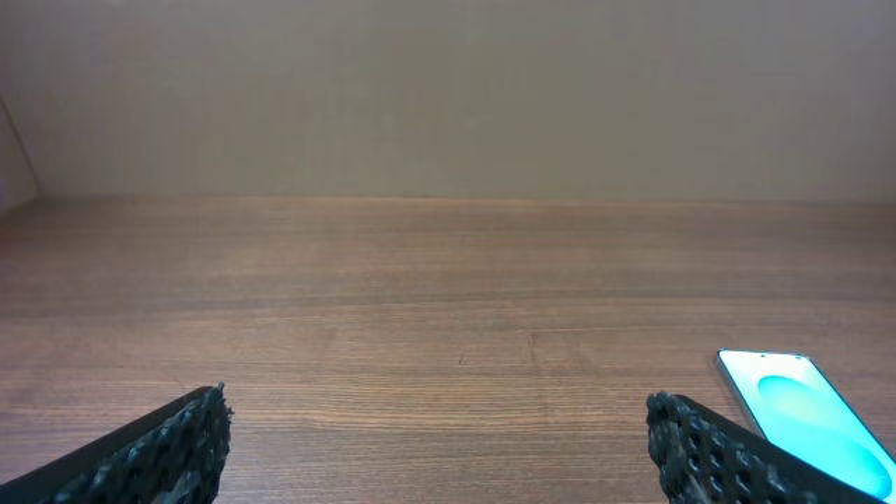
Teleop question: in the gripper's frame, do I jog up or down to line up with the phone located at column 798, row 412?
Down.

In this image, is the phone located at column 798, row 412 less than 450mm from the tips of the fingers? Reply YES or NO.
YES.

